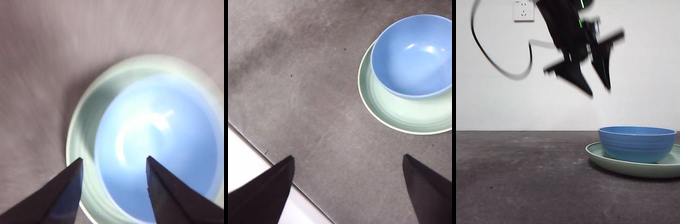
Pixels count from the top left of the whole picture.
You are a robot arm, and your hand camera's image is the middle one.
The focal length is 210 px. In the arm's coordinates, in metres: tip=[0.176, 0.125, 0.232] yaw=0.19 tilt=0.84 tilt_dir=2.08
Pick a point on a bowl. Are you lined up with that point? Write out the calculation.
Bowl: pixel (420, 54)
Spot straight below the gripper: (396, 188)
Offset right in the picture ≈ 0.061 m
Offset up in the picture ≈ 0.216 m
Picture right, in the arm's axes = (cos(yaw), sin(yaw)) = (cos(0.19), sin(0.19)) = (0.982, 0.189)
Picture up, in the arm's axes = (-sin(yaw), cos(yaw)) = (-0.189, 0.982)
Move = offset right · picture right + offset up · picture up = 0.061 · (0.982, 0.189) + 0.216 · (-0.189, 0.982) = (0.019, 0.224) m
New position = tip + move = (0.176, 0.125) + (0.019, 0.224) = (0.195, 0.349) m
Distance to move = √(0.019² + 0.224²) = 0.225 m
Lined up (within 0.02 m)? 0.225 ≥ 0.02, so no
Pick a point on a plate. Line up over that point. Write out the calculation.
Plate: pixel (438, 111)
Spot straight below the gripper: (396, 188)
Offset right in the picture ≈ 0.074 m
Offset up in the picture ≈ 0.109 m
Picture right, in the arm's axes = (cos(yaw), sin(yaw)) = (cos(0.19), sin(0.19)) = (0.982, 0.189)
Picture up, in the arm's axes = (-sin(yaw), cos(yaw)) = (-0.189, 0.982)
Move = offset right · picture right + offset up · picture up = 0.074 · (0.982, 0.189) + 0.109 · (-0.189, 0.982) = (0.052, 0.121) m
New position = tip + move = (0.176, 0.125) + (0.052, 0.121) = (0.228, 0.246) m
Distance to move = √(0.052² + 0.121²) = 0.132 m
Lined up before the move (within 0.02 m)? 0.132 ≥ 0.02, so no
